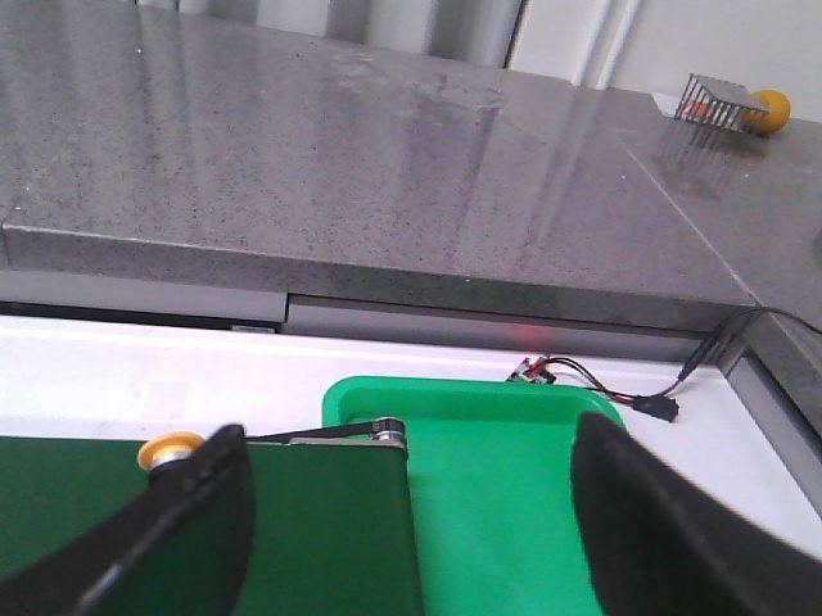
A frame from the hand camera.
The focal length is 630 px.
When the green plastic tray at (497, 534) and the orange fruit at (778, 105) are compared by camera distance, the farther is the orange fruit.
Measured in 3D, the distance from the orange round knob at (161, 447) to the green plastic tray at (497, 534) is 24.8 cm.
